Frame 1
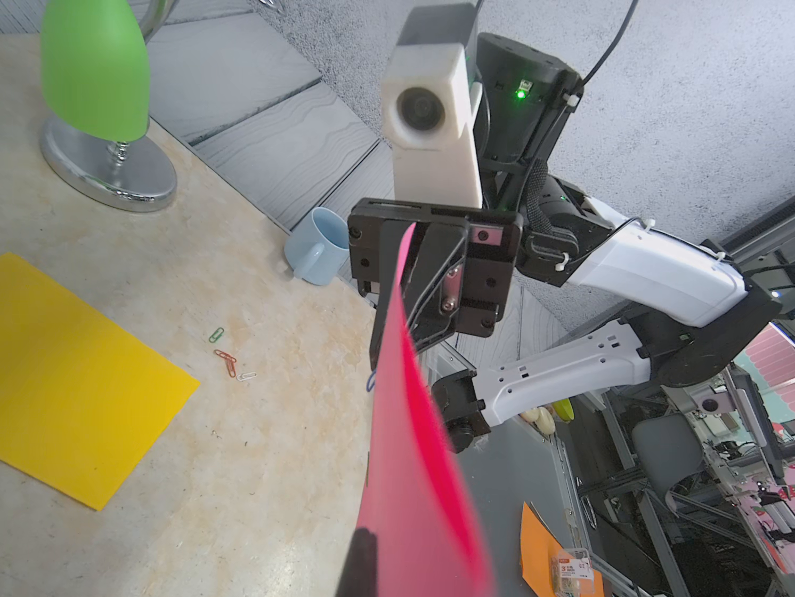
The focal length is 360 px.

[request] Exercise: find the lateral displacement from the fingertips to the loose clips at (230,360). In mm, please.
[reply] left by 167 mm
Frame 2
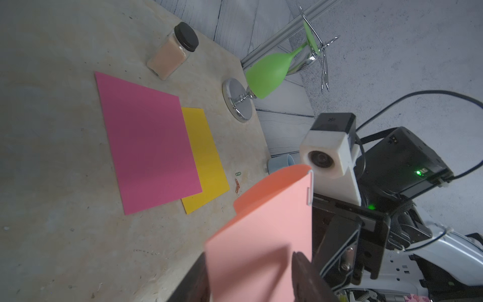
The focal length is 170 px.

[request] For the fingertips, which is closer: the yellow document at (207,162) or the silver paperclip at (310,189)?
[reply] the silver paperclip
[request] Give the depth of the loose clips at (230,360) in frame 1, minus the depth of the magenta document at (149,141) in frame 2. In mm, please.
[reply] 145 mm
